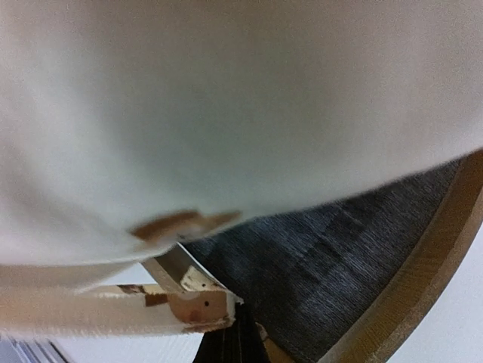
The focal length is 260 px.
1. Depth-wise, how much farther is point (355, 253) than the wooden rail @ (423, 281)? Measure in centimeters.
3.3cm.
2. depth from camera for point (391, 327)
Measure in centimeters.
9.2cm.
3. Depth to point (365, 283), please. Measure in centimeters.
12.2cm.
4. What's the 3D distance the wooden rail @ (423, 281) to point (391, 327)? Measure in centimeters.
2.7cm.
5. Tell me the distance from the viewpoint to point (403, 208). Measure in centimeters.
12.6cm.
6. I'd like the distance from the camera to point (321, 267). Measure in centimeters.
13.4cm.
